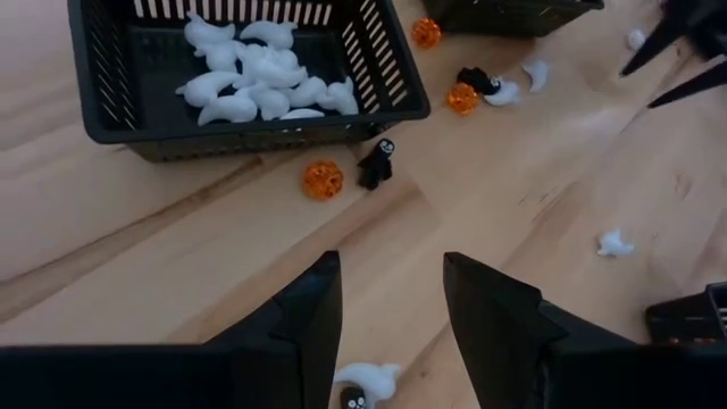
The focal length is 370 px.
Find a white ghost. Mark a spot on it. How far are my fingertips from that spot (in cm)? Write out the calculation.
Where the fingertips would meet: pixel (400, 271), depth ≈ 11.0 cm
White ghost: pixel (200, 91), depth ≈ 19.7 cm
Forward = object depth - fingertip depth = 19.7 - 11.0 = 8.7 cm
Right of the fingertips ≈ -10.0 cm
Down from the fingertips ≈ -8.2 cm
Distance = √(forward² + right² + down²) = √(8.7² + (-10.0)² + (-8.2)²) = 15.6 cm
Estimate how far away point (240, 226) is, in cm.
19.6
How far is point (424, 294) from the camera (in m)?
0.224
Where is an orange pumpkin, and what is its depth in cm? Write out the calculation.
Location: (324, 175)
Edges: (322, 160), (322, 200)
Span in the image = 200 - 160 = 40 px
Actual span ≈ 2.3 cm
Distance from the camera = focal length × actual span / span in the image = 370 × 2.3 / 40 = 21.3 cm
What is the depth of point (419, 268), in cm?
22.8
